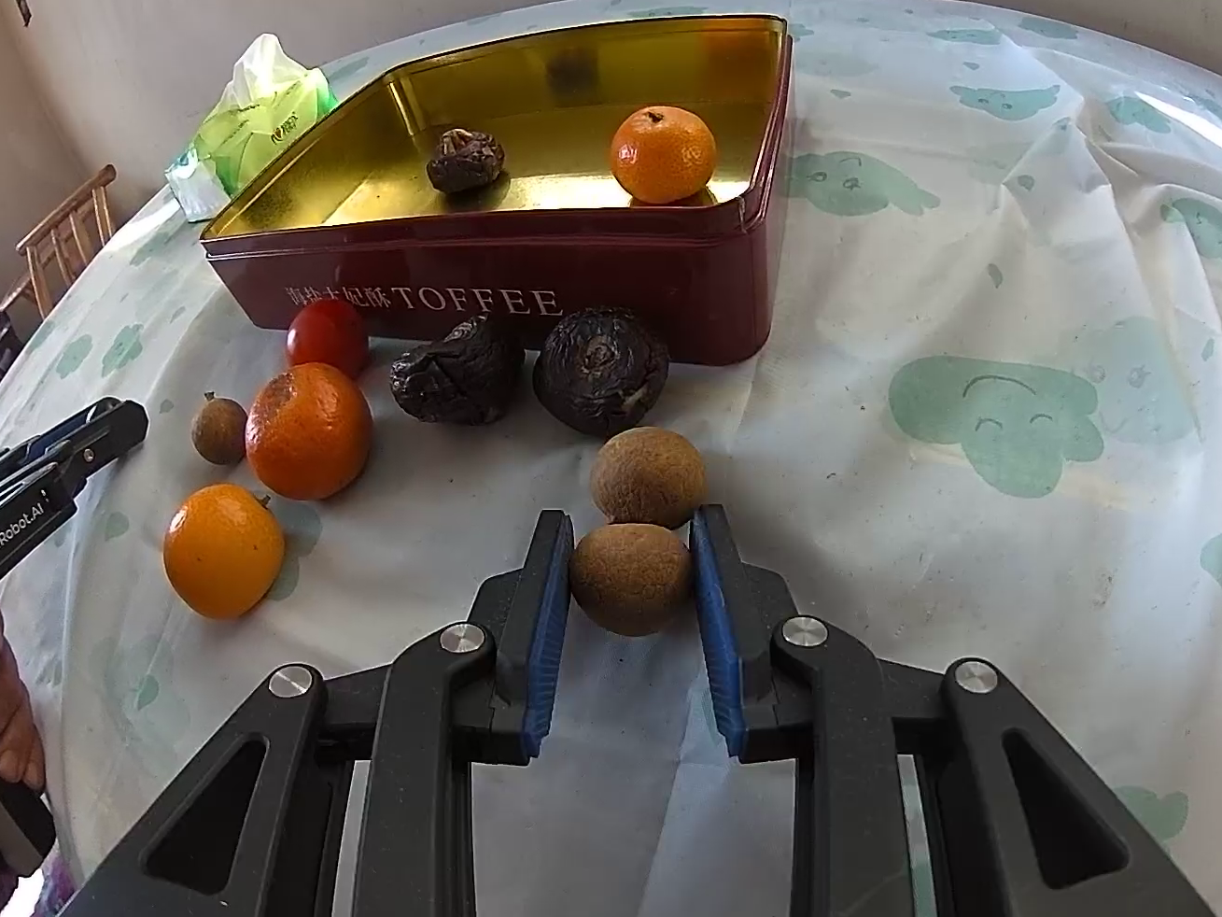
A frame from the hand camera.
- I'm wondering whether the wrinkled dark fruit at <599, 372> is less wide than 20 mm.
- No
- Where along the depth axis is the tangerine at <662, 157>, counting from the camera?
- Close to 196 mm.
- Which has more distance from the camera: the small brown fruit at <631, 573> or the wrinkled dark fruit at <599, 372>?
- The wrinkled dark fruit is the farther one.
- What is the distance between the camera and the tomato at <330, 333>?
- It's roughly 172 mm from the lens.
